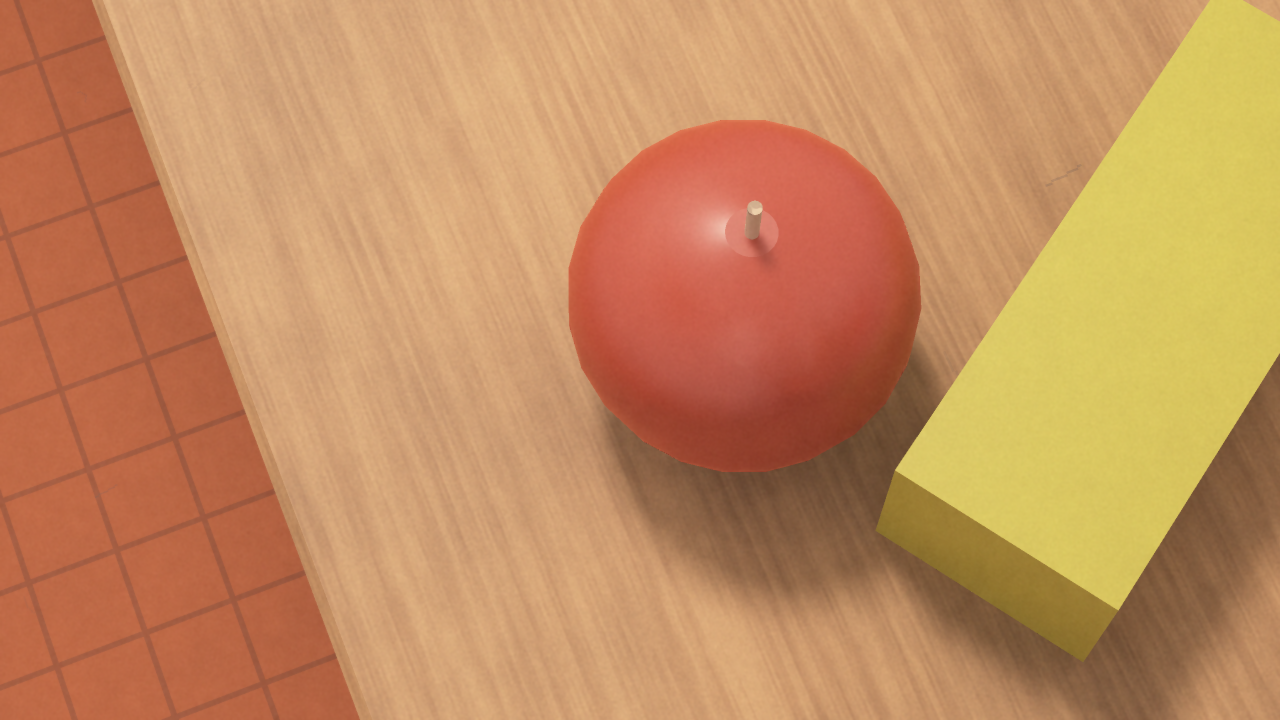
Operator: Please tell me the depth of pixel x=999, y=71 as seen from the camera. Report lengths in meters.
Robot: 0.521
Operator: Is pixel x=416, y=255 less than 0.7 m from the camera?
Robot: yes
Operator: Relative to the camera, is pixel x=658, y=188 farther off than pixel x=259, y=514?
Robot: no
